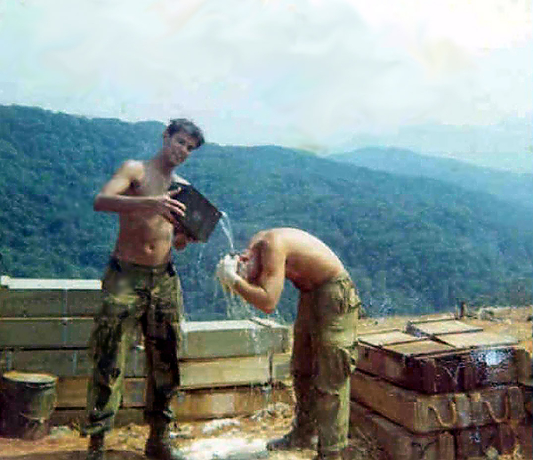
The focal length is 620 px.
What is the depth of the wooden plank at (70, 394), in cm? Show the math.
Edges: (57, 392), (87, 392)
Physical size ≈ 25.0 cm
Apparent size = 87 - 57 = 30 px
Distance from the camera = focal length · physical size / apparent size = 620 · 25.0 / 30 = 516.7 cm
